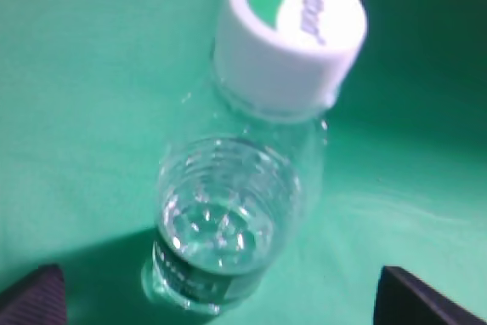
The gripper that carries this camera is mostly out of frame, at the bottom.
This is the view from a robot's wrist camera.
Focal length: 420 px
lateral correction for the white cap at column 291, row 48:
Right
